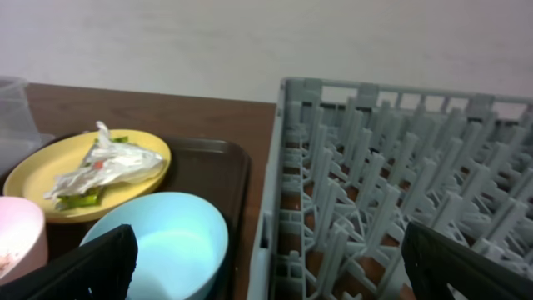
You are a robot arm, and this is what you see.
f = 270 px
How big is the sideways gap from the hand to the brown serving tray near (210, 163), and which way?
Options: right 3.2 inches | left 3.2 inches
left 3.2 inches

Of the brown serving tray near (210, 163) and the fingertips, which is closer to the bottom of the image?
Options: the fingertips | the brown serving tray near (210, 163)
the fingertips

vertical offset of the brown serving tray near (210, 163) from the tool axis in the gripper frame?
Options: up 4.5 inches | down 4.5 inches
down 4.5 inches

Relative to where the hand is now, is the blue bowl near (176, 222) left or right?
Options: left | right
left

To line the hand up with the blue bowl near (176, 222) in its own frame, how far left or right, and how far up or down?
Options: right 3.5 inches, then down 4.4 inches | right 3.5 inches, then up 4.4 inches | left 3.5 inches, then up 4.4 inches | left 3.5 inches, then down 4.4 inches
left 3.5 inches, then down 4.4 inches

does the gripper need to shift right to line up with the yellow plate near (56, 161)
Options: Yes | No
No

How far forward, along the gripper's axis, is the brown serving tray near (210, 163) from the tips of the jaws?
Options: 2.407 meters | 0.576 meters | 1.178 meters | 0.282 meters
0.282 meters

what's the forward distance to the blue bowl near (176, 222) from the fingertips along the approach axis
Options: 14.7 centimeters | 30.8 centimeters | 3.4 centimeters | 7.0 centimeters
14.7 centimeters

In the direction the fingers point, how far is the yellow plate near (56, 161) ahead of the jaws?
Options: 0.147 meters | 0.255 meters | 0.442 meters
0.255 meters

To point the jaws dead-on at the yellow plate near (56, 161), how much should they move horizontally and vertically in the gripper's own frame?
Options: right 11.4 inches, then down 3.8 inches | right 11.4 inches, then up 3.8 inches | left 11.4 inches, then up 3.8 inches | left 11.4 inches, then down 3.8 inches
left 11.4 inches, then down 3.8 inches

